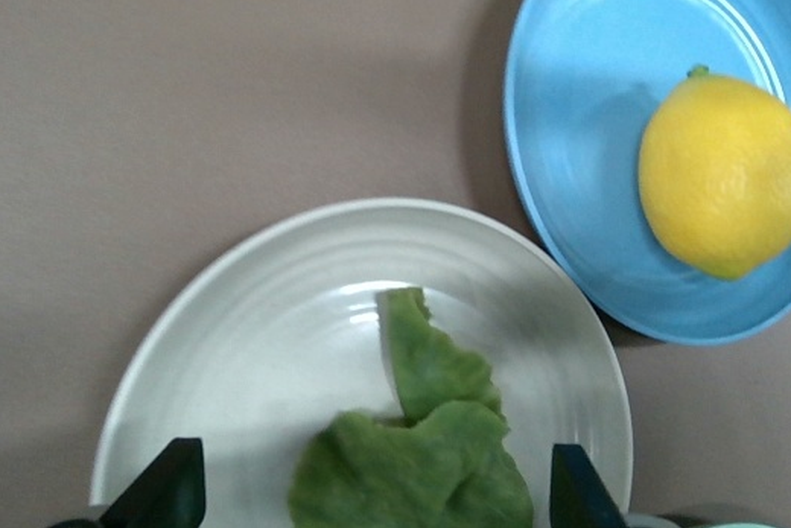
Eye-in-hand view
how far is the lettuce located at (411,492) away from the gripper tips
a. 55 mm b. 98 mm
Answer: a
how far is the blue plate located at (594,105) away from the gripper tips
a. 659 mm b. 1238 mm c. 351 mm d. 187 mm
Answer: d
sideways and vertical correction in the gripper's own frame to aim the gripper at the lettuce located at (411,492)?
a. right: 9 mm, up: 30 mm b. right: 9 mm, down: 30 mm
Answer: b
